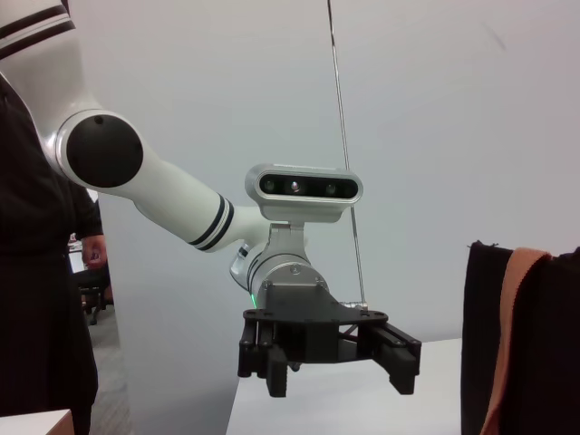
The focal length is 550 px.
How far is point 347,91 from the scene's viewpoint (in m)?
0.816

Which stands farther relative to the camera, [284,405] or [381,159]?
[381,159]

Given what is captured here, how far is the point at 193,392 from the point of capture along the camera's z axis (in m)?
0.863

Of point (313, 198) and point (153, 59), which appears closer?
point (313, 198)

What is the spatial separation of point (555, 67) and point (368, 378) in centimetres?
51.6

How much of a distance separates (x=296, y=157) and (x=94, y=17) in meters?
0.363

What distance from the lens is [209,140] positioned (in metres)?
0.831

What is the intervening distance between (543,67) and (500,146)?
0.411 feet

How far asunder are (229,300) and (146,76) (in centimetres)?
36.1

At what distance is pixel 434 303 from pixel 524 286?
1.790ft

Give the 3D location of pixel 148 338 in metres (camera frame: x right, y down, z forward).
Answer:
(-0.231, 0.187, 0.860)

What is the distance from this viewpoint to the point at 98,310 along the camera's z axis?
424.0cm

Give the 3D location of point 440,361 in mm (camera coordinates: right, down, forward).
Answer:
(191, 188, 730)

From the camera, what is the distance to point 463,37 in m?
0.801

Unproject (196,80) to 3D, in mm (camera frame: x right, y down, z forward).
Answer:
(-150, -208, 824)

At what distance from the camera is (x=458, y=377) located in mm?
667

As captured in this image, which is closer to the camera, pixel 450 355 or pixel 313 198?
pixel 313 198

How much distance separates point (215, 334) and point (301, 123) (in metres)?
0.351

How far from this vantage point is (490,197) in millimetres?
819

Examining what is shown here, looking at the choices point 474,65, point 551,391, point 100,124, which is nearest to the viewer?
point 551,391

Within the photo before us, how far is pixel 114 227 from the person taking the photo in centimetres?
84.7

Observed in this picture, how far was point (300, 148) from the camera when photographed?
826 mm

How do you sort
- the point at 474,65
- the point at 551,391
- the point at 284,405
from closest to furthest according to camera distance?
1. the point at 551,391
2. the point at 284,405
3. the point at 474,65
